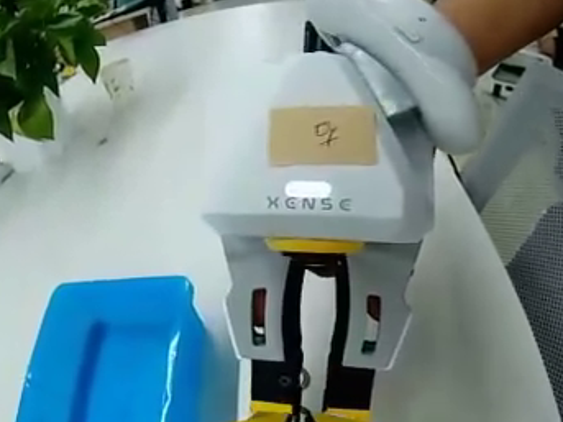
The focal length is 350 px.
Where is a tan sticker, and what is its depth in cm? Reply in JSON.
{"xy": [307, 133], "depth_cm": 7.6}
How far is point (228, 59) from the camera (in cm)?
66.1
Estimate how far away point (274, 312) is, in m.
0.151
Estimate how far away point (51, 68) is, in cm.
36.0
